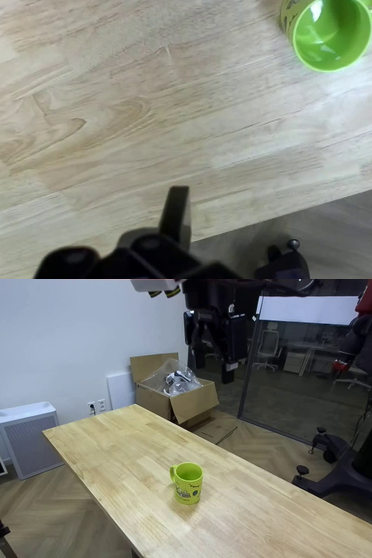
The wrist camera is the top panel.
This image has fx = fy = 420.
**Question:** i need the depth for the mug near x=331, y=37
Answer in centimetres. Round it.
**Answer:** Approx. 53 centimetres

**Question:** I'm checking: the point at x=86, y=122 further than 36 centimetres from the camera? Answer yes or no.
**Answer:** Yes

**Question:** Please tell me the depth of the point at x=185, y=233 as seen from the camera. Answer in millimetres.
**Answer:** Approx. 135 millimetres

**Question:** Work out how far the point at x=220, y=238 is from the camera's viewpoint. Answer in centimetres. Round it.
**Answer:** Approx. 171 centimetres

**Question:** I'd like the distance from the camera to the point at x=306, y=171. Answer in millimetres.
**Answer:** Approx. 640 millimetres

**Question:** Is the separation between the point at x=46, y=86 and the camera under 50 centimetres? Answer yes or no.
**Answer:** No

